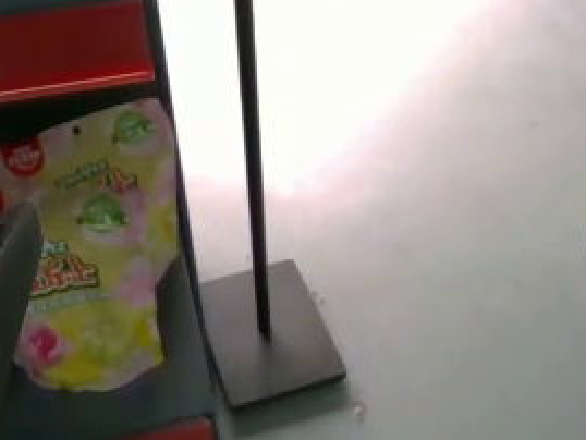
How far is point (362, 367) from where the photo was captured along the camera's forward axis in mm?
1313

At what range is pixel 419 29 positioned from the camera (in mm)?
2043

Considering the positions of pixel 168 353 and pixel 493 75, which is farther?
pixel 493 75

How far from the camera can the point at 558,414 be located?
126.4 centimetres

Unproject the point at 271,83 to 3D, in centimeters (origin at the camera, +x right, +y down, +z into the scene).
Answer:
(-6.0, -35.0, 186.7)

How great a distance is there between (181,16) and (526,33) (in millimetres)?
967

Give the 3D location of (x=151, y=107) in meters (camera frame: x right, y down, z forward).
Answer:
(-0.133, -0.104, 0.664)

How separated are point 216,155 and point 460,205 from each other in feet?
1.87

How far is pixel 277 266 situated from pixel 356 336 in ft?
0.66

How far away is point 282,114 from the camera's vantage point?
1788mm

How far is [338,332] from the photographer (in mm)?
1363

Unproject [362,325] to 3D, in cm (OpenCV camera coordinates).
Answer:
(13.2, 20.5, 137.6)

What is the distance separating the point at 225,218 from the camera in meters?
1.56

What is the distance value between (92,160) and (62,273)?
0.376 feet

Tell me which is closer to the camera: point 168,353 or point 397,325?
point 168,353

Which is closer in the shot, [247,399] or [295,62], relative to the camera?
[247,399]

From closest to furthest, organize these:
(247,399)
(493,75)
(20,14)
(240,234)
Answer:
(20,14) < (247,399) < (240,234) < (493,75)

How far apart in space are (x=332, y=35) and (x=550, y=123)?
0.63 metres

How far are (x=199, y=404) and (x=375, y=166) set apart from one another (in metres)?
1.09

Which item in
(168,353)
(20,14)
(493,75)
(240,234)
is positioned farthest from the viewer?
(493,75)

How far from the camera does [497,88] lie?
6.149 feet

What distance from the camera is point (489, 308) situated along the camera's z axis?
141.5 cm

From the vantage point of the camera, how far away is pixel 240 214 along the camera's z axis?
1.56 m
